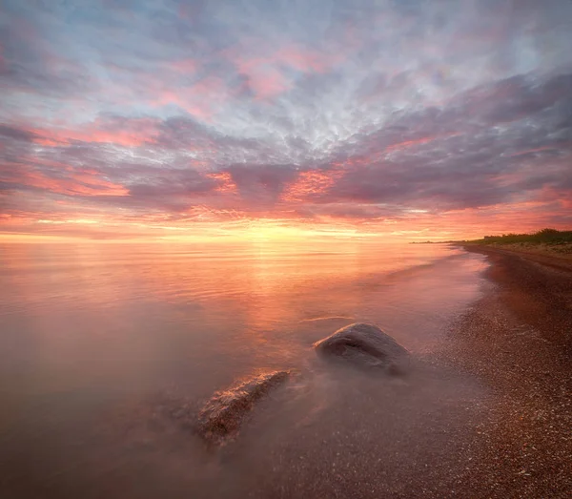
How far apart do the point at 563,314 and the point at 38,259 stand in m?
60.1

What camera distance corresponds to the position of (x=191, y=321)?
11594 mm

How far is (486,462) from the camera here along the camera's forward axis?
3773 millimetres

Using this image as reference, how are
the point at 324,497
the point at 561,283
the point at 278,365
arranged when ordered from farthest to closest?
1. the point at 561,283
2. the point at 278,365
3. the point at 324,497

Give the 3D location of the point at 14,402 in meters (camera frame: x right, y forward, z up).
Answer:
(-5.84, 5.84, -3.28)

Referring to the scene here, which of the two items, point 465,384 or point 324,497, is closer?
point 324,497

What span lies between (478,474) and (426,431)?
0.91 meters

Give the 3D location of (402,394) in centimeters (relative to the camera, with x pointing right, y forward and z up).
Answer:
(243, 565, -302)

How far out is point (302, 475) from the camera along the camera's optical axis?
3.82m

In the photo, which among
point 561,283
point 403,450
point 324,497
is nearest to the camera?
point 324,497

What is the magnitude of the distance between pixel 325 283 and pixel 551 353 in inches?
560

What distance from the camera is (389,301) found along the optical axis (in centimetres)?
1472

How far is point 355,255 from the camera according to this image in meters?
54.1

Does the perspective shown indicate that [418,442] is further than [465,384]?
No

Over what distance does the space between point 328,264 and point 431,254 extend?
3405 cm

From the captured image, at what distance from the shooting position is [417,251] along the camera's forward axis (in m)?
71.1

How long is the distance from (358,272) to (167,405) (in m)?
23.6

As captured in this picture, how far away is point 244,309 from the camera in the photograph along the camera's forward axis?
13523mm

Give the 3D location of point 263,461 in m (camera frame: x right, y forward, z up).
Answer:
(-0.34, 4.11, -3.20)

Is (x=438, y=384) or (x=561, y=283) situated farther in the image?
(x=561, y=283)

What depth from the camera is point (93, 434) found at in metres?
4.89

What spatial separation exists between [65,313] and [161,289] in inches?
232

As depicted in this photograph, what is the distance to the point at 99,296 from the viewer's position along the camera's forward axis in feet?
53.2
